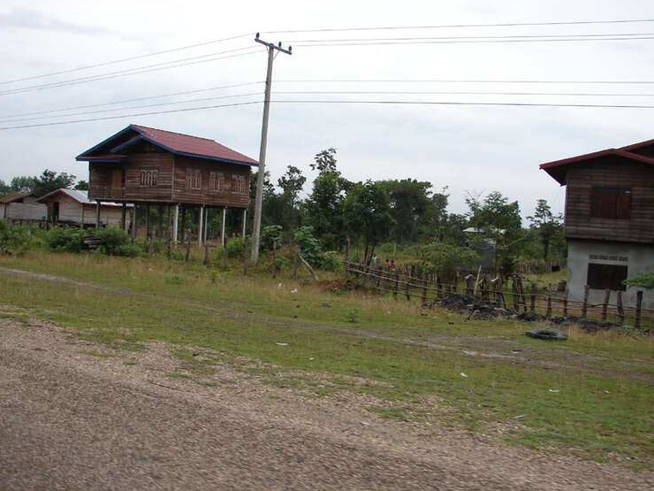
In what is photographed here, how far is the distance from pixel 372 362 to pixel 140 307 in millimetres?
7843

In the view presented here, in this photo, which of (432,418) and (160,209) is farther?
(160,209)

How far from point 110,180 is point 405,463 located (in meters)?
40.1

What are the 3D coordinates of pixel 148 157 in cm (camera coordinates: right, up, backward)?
(-1113, 549, -3828)

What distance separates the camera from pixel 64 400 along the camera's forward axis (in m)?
6.60

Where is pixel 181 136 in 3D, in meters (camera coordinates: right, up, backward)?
(-9.82, 7.34, -41.60)

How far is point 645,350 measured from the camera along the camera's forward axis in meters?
15.6

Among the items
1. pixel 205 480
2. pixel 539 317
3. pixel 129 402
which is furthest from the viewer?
pixel 539 317

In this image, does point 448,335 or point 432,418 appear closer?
point 432,418

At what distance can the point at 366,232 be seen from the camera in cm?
3898

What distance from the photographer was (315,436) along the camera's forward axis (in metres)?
6.01

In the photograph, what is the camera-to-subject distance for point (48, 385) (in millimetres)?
7108

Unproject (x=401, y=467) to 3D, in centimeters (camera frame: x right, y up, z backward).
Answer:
(65, -193, -536)

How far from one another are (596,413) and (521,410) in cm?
108

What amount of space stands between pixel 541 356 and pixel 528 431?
7.29 meters

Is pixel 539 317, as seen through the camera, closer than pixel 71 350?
No

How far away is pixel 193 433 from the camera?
5.86 m

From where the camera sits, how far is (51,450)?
5.27 metres

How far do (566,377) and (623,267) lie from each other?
743 inches

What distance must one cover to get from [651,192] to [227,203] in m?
25.2

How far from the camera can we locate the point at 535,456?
5975 millimetres

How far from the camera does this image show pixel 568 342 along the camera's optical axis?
16.2 meters

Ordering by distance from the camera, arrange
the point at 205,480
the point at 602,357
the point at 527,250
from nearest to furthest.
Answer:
the point at 205,480 < the point at 602,357 < the point at 527,250
